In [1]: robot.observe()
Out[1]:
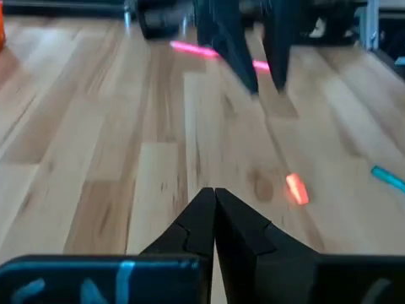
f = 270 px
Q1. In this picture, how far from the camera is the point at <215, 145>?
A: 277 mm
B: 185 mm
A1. A

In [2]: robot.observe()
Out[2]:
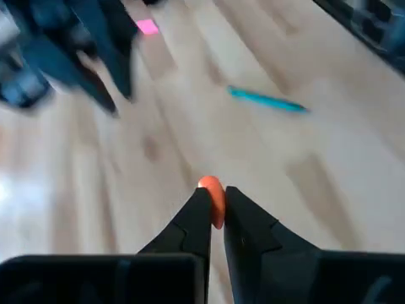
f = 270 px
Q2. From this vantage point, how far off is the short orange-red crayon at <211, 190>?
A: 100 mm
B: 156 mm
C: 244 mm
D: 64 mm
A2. A

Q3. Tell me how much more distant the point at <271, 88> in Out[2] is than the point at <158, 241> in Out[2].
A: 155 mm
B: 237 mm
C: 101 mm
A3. B

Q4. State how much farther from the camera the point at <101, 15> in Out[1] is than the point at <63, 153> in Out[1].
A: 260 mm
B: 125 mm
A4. A

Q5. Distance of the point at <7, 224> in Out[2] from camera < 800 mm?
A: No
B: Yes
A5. B

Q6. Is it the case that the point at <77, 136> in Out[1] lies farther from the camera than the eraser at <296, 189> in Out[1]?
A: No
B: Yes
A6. B

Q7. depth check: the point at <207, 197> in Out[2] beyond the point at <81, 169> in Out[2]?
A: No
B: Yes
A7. A

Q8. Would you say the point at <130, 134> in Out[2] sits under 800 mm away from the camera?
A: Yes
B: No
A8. A

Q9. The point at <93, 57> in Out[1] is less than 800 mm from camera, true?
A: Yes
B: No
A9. A

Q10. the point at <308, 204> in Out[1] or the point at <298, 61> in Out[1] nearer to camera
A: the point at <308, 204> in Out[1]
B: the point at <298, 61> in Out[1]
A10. A

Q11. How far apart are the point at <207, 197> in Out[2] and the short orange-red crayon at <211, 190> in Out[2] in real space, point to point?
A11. 7 mm

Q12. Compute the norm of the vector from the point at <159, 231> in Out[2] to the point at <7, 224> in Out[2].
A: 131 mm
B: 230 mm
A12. B

